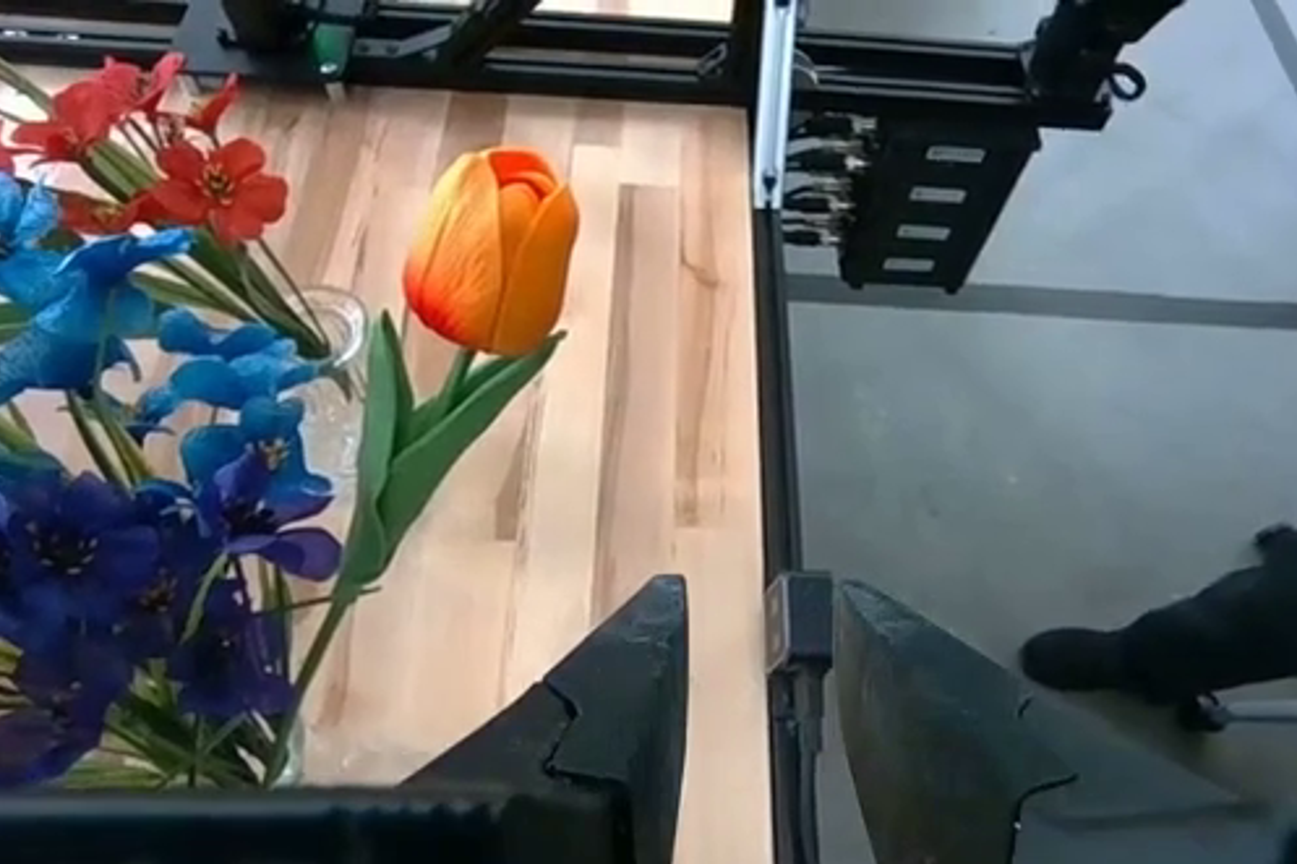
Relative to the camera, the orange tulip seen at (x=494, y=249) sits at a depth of 17.0 cm.
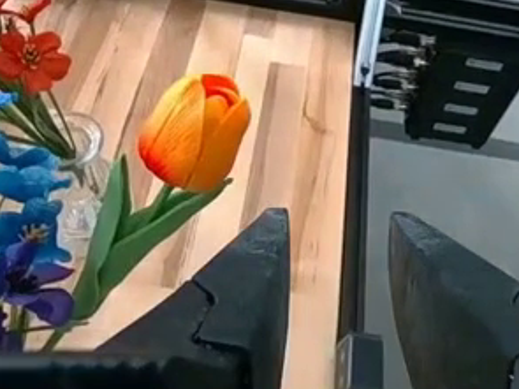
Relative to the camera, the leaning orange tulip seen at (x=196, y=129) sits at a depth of 19.0 cm.
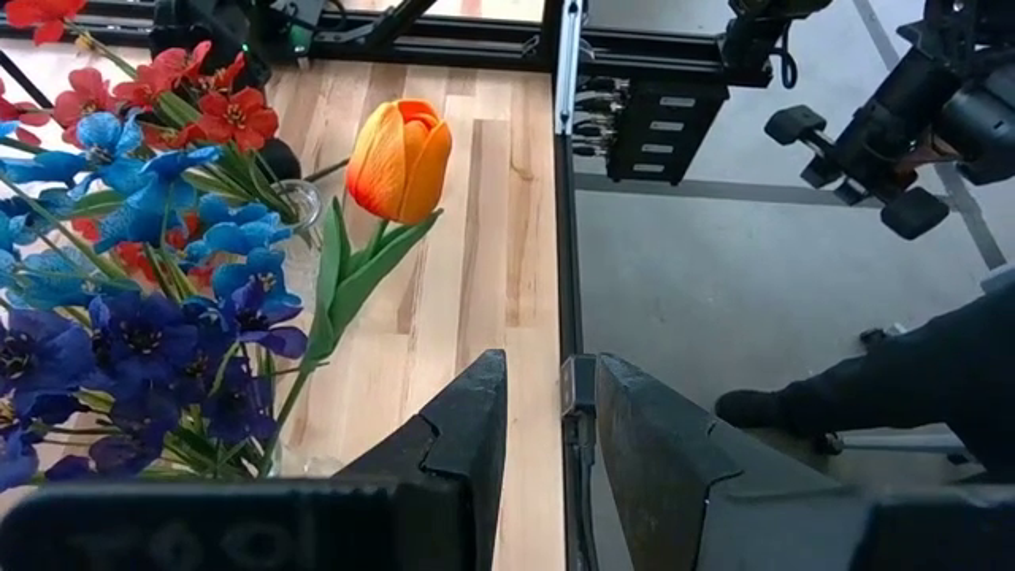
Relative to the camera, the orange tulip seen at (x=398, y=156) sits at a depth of 17.2 cm.
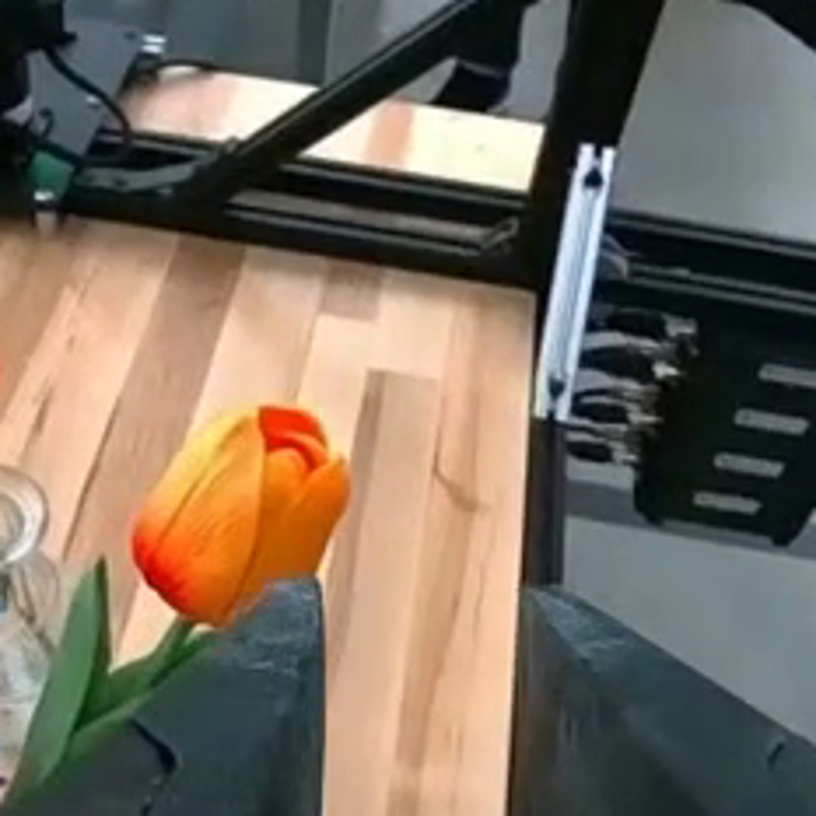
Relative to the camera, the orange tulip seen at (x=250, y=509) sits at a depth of 19.6 cm.
